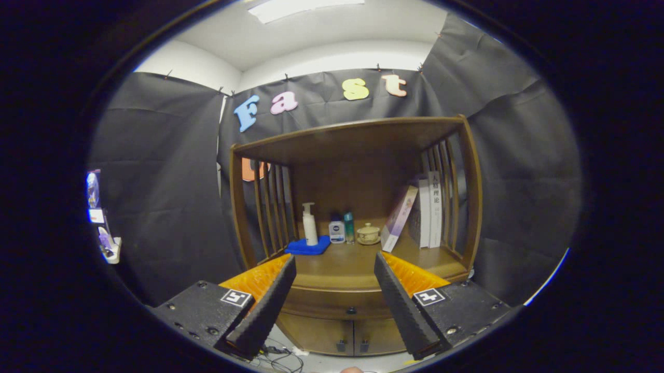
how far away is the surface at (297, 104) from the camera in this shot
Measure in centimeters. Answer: About 101 cm.
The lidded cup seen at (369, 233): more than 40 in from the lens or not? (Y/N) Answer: N.
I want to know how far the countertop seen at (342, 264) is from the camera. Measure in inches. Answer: About 18 in.
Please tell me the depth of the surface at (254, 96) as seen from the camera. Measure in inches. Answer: About 42 in.
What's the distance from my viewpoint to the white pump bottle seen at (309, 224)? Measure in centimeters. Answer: About 61 cm.
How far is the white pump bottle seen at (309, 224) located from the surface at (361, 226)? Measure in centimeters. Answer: About 20 cm.
